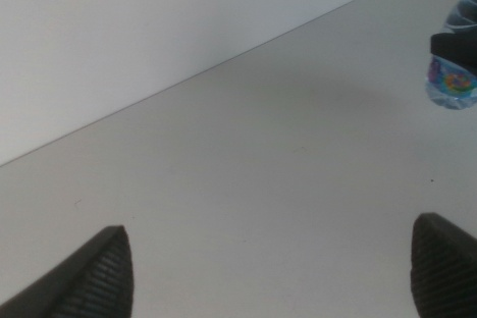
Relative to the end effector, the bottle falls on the right.
